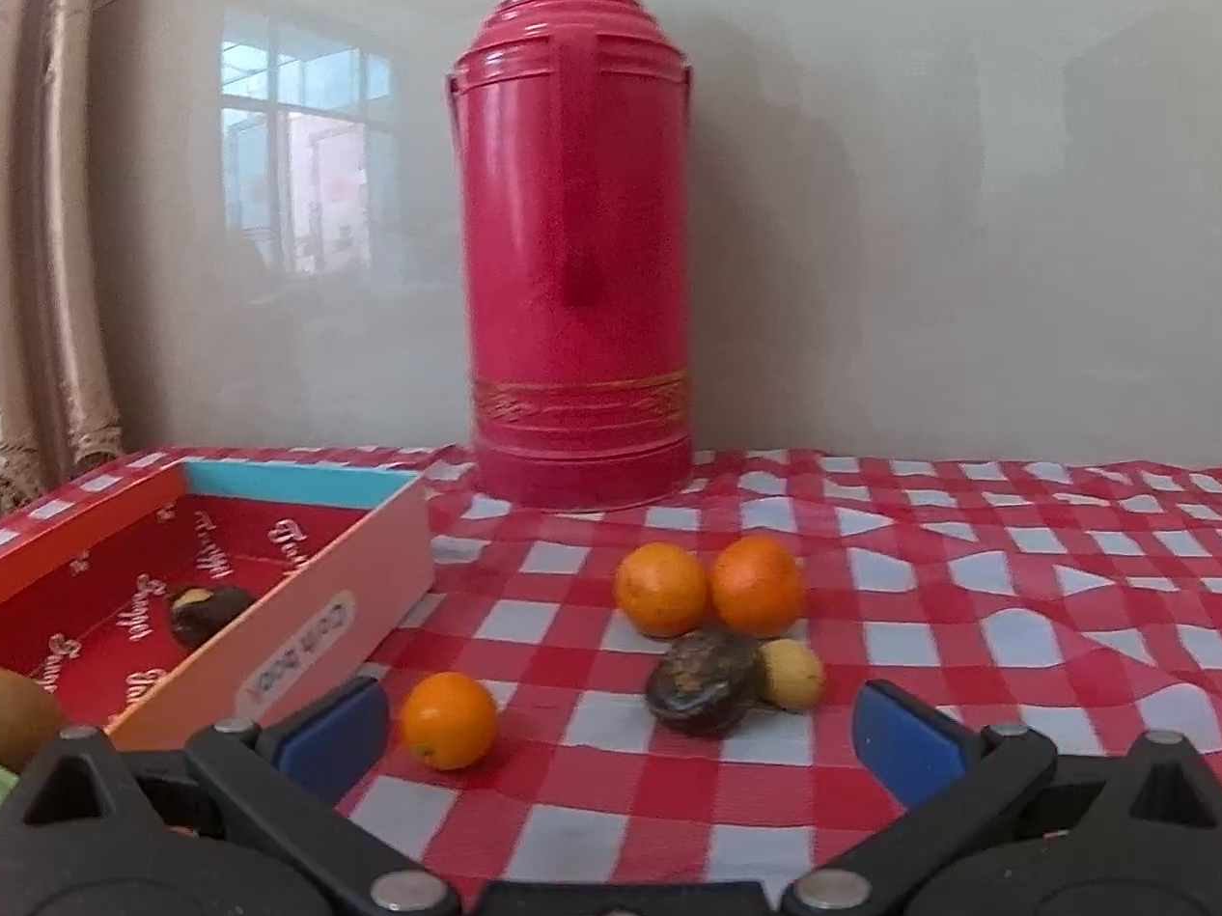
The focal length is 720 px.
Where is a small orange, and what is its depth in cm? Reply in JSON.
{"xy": [450, 711], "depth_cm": 19.8}
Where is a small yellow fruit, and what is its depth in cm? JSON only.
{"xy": [793, 668], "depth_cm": 22.3}
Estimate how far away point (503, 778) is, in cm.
20.4
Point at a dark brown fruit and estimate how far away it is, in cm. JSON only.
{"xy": [708, 680], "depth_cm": 21.3}
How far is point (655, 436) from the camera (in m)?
0.403
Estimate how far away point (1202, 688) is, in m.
0.207
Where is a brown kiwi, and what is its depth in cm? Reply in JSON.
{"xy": [21, 715], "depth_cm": 15.4}
